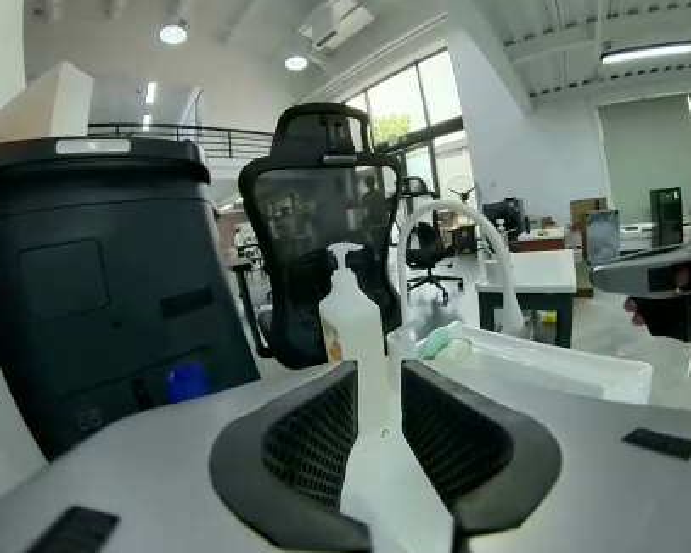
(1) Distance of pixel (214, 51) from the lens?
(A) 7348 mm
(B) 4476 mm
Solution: B
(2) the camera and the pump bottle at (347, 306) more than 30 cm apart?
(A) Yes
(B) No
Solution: A
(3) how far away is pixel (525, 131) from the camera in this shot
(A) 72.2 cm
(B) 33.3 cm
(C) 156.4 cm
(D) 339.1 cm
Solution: D
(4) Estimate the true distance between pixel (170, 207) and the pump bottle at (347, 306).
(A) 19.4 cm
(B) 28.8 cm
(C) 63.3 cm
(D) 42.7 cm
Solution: D
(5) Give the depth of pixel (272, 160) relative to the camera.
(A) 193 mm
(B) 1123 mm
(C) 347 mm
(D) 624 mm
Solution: D
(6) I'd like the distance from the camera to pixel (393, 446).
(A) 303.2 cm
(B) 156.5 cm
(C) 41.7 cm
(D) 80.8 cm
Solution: C
